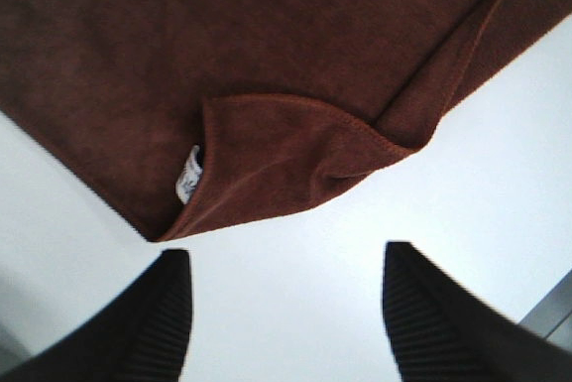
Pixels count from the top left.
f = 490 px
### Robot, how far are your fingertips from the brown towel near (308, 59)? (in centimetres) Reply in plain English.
17.1 cm away.

